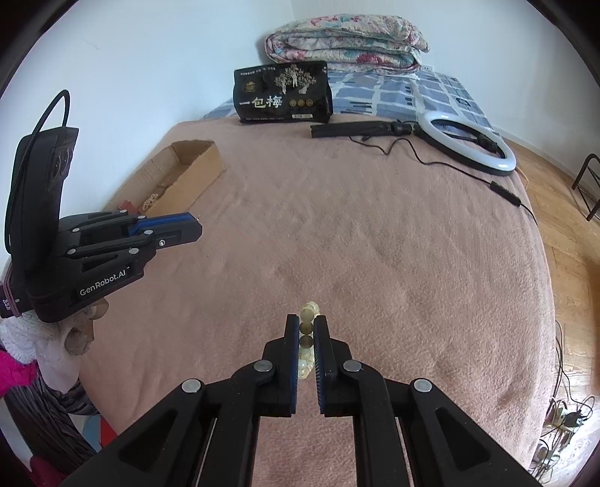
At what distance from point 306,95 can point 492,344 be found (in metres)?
0.549

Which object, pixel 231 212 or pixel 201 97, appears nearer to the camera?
pixel 231 212

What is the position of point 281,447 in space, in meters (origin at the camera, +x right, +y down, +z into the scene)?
(-0.019, 0.177, 0.163)

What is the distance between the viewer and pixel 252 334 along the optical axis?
0.754 feet

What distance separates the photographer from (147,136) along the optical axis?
522mm

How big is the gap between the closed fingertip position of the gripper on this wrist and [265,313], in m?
0.119

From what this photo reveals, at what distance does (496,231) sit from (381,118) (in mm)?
372

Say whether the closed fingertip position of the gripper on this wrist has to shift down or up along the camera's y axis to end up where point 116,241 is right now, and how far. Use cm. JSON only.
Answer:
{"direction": "up", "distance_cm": 4.9}

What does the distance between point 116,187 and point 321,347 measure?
719mm

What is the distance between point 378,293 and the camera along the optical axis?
9.12 inches

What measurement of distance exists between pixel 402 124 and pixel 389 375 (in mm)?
458

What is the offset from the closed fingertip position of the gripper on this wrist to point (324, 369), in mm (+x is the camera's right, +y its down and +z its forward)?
(7, 1, -57)

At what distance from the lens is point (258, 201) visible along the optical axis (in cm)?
33.5

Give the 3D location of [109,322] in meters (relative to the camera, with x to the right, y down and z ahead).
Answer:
(-0.305, 0.099, 0.261)

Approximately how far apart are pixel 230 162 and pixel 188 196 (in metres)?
0.123

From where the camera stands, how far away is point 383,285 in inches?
9.27

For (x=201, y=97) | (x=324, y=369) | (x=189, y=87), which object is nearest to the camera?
(x=324, y=369)

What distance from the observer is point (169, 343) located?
233 millimetres

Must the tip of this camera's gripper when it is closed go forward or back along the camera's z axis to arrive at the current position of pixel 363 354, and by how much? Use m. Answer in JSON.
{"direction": "forward", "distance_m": 0.073}

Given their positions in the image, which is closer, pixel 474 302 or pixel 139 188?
pixel 474 302

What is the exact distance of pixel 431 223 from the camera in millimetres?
270

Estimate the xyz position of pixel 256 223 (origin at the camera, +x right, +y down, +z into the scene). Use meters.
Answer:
(-0.063, -0.050, 0.311)

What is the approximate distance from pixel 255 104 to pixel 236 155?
16.0 cm

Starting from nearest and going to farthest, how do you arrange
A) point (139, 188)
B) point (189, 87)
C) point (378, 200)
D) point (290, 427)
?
point (290, 427) → point (378, 200) → point (139, 188) → point (189, 87)

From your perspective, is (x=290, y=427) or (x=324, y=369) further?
(x=290, y=427)

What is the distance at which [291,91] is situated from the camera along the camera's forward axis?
1.365 feet

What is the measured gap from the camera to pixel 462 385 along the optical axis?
0.163m
